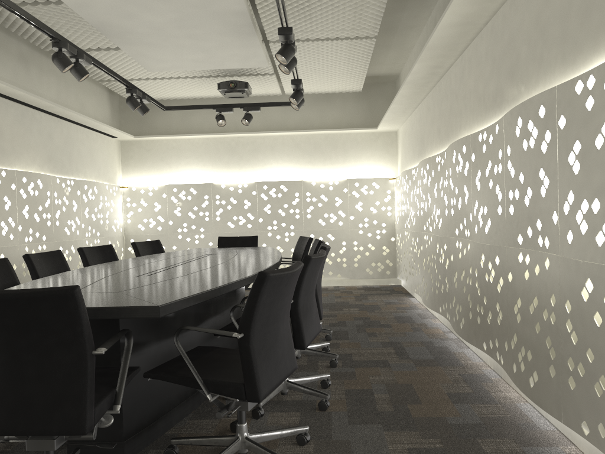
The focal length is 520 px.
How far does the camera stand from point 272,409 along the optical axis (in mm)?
2555

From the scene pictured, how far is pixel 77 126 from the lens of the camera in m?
5.84

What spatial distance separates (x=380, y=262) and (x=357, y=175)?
3.87ft

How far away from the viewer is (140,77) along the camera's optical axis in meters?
5.71

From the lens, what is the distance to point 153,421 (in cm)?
223

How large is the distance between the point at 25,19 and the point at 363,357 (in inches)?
112

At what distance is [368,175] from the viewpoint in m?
6.92

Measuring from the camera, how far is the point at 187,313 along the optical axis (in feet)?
8.31

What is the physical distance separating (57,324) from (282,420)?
1.24 metres

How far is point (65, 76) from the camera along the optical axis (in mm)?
5607

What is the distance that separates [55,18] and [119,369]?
3167 millimetres

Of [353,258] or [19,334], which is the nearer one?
[19,334]

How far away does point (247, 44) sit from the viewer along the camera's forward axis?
3.66 meters

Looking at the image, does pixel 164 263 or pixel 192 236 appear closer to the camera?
pixel 164 263

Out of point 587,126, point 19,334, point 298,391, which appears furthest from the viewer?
point 298,391

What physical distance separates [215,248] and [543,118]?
3450 millimetres

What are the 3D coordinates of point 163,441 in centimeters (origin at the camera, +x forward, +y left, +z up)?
(222, 59, -91)

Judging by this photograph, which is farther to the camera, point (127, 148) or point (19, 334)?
point (127, 148)

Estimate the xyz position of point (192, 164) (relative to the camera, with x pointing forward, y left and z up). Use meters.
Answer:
(7.02, 1.47, 0.84)

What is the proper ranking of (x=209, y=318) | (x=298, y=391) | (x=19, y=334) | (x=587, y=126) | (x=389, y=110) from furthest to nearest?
1. (x=389, y=110)
2. (x=209, y=318)
3. (x=298, y=391)
4. (x=587, y=126)
5. (x=19, y=334)

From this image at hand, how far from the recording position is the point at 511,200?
2526mm

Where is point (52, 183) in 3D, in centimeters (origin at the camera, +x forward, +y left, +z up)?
(517, 246, 43)

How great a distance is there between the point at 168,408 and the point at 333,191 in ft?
15.6
